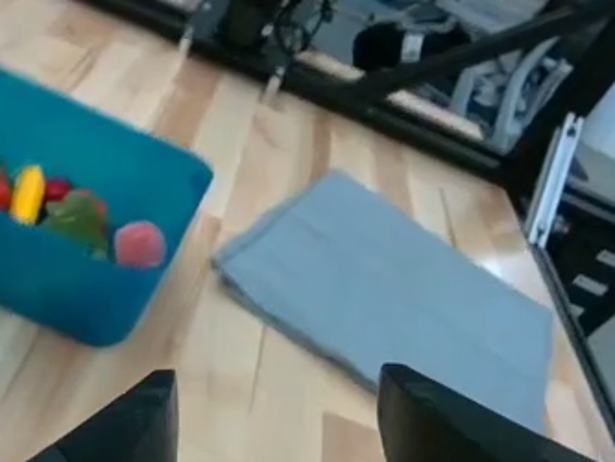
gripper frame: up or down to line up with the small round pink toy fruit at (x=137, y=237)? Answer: down
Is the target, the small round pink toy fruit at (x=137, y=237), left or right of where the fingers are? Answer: left
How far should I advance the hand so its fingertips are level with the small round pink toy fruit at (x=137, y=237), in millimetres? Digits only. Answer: 246
